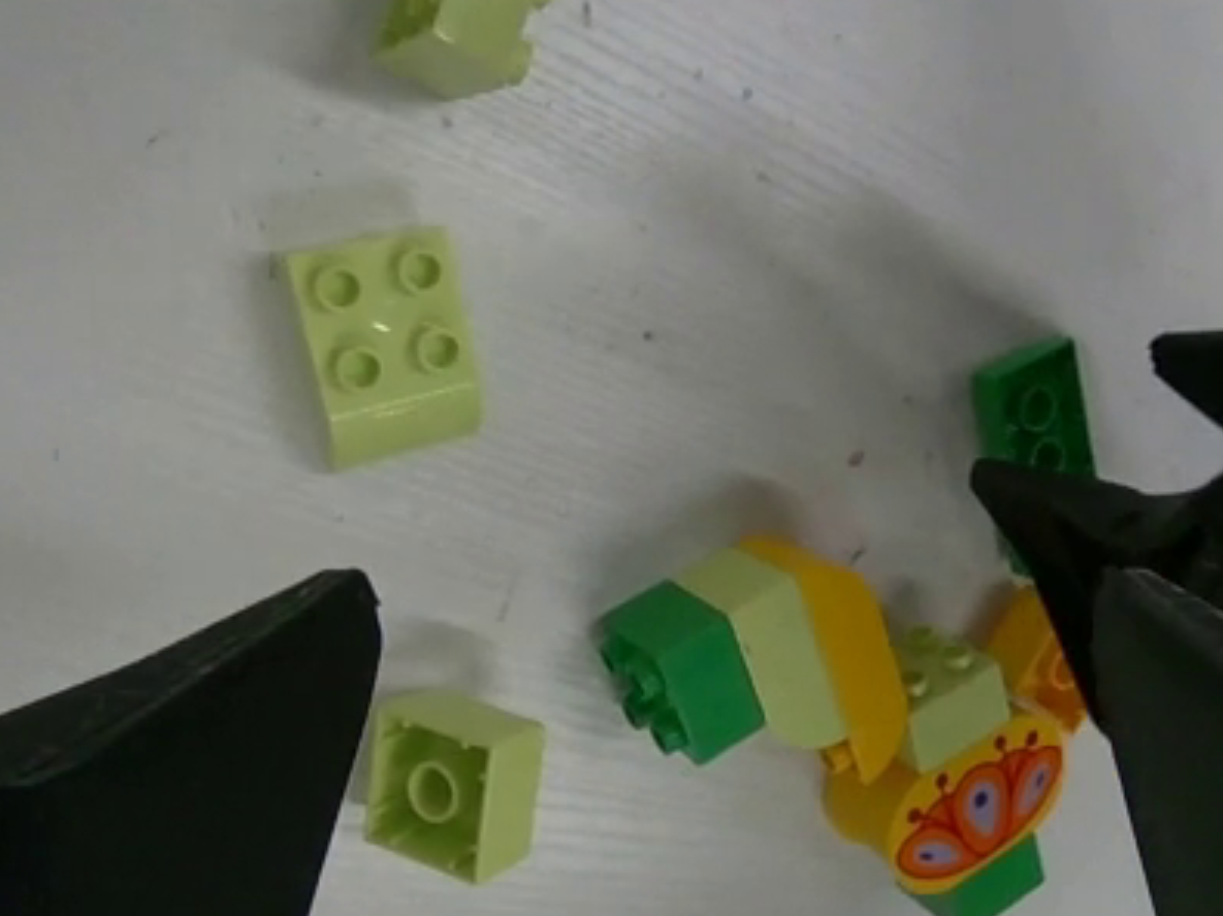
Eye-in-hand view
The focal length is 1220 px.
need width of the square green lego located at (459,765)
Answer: 3.6 centimetres
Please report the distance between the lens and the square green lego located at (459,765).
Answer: 25.4 centimetres
